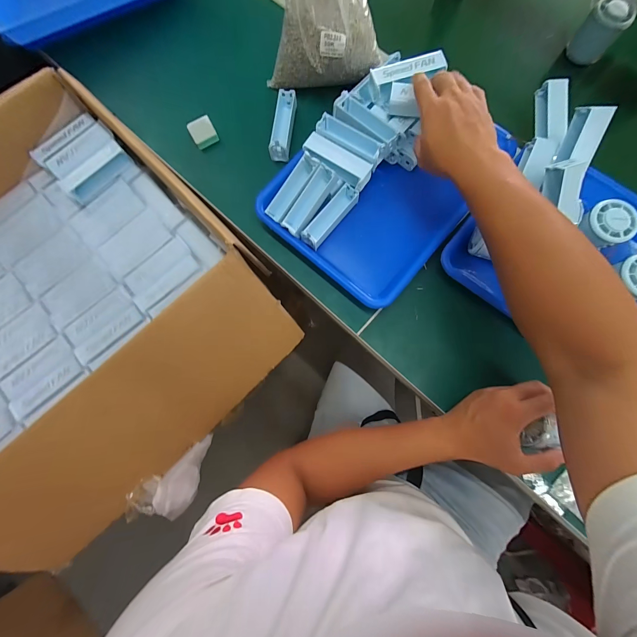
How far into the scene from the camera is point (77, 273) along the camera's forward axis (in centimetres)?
40.9

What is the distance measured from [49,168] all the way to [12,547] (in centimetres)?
50.7

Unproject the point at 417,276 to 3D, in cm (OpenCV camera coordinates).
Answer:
(14.7, -6.2, 42.2)

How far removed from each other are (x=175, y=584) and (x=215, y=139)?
21.98 inches

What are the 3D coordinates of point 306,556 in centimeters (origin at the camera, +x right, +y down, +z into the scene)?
(-1.0, 19.4, 23.2)

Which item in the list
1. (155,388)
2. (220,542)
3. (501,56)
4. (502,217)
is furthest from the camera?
(501,56)

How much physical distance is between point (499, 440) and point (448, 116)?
0.357 meters

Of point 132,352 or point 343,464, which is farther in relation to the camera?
point 343,464

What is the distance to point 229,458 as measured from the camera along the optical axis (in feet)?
3.279

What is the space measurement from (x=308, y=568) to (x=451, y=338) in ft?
1.033

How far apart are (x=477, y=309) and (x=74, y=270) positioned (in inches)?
22.64

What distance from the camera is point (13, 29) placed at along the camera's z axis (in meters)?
0.467

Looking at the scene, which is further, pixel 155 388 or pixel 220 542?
pixel 155 388

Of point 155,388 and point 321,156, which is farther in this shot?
point 321,156

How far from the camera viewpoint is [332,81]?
1.454 feet

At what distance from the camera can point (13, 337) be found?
0.401 m

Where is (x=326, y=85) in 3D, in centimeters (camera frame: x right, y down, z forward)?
(1.2, -36.5, 44.6)

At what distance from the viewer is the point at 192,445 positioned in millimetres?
410

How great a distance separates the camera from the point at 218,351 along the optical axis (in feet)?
1.294

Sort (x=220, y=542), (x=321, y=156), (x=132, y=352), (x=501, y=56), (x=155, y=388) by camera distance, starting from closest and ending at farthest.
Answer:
(x=220, y=542) → (x=132, y=352) → (x=155, y=388) → (x=321, y=156) → (x=501, y=56)

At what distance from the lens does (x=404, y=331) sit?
0.415 m

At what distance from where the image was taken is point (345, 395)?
0.585 meters

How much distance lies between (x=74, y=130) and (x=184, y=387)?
40.7 centimetres
